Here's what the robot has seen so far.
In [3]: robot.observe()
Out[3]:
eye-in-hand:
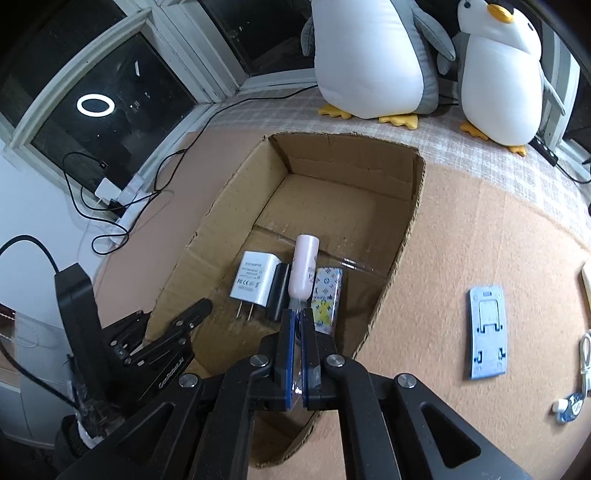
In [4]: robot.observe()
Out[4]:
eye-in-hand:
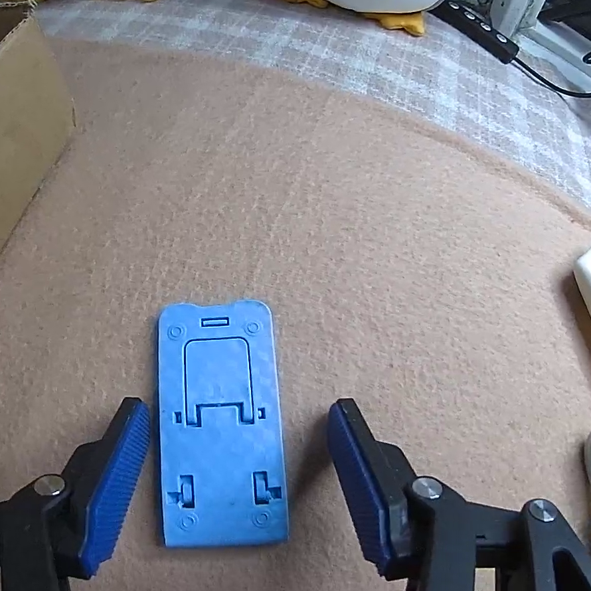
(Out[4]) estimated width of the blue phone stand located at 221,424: 1.5 inches
